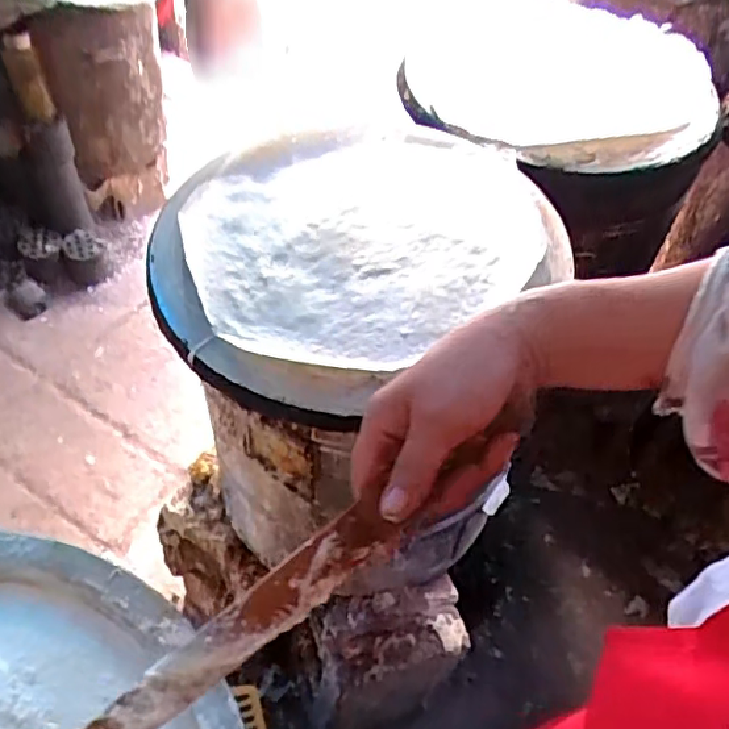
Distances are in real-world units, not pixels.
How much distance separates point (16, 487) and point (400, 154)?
1.02 m

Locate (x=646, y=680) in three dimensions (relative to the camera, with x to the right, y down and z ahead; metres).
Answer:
(0.103, 0.115, 0.270)

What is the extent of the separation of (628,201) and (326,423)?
44.5 centimetres

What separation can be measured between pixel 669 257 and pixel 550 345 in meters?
0.74

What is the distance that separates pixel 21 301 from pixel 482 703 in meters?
1.21

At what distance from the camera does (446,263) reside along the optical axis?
641 millimetres

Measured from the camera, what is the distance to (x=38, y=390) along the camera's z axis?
1.55 meters

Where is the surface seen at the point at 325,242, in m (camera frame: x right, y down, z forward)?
(-0.034, -0.106, 0.647)

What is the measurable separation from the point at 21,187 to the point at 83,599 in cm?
133.7

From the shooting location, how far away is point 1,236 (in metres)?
1.73

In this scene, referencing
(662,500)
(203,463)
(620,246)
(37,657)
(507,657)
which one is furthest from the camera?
(662,500)

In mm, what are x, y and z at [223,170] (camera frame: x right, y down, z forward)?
(-136, -187, 715)

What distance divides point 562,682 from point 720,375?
97.6 cm

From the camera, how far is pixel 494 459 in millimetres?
409

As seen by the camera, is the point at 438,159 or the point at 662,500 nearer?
the point at 438,159

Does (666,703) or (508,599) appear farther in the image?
(508,599)

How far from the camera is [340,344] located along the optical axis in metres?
0.60

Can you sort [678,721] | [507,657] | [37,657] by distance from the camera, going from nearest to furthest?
[678,721] < [37,657] < [507,657]

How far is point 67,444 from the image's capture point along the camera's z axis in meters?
1.45

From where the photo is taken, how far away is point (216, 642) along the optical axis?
0.40 meters

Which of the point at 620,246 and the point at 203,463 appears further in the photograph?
the point at 203,463

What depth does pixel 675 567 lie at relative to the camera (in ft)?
4.32

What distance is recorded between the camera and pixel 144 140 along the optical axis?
1.71 m
